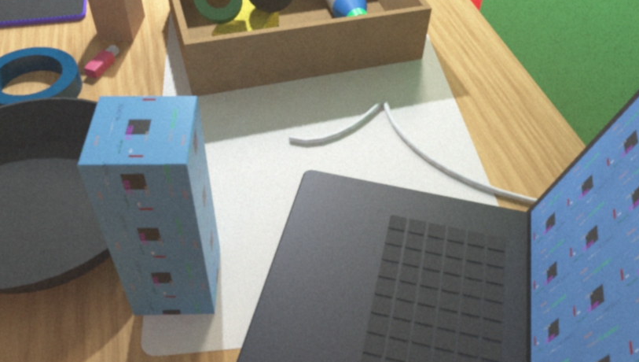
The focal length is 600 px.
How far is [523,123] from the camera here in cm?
70.9

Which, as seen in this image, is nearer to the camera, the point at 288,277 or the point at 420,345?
the point at 420,345

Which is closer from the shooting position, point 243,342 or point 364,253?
point 243,342

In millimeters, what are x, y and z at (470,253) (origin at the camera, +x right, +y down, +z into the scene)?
(141, 67, 563)

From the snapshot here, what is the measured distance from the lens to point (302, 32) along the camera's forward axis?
70.1cm

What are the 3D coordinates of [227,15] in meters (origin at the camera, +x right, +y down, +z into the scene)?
(-0.112, -0.202, 0.735)

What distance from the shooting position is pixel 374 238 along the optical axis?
57.3cm

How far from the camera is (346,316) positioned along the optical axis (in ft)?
1.689

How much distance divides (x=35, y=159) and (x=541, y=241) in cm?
51.6

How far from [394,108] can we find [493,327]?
0.302 m

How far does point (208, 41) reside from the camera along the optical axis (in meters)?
0.672

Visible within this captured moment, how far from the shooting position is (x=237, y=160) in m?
0.652

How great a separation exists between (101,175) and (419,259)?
296 mm

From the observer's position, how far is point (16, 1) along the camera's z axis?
0.835 meters

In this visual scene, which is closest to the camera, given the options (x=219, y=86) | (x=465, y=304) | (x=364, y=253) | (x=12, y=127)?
(x=465, y=304)

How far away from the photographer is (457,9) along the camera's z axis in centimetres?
87.2

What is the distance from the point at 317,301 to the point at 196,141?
0.186m

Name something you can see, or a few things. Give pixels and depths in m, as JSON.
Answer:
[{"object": "plug", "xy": [101, 62], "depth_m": 0.739}, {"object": "box", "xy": [154, 201], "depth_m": 0.412}]
